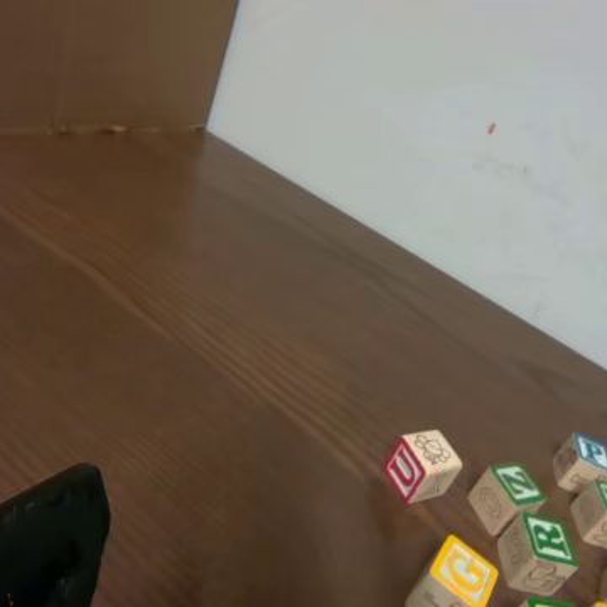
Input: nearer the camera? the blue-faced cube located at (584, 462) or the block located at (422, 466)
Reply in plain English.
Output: Between the block located at (422, 466) and the blue-faced cube located at (584, 462), the nearer to the camera turns out to be the block.
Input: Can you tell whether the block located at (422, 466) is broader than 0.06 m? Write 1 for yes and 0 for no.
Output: 0
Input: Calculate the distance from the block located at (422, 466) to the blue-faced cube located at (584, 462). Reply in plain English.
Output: Straight-line distance, the block located at (422, 466) to the blue-faced cube located at (584, 462): 14.0 cm.
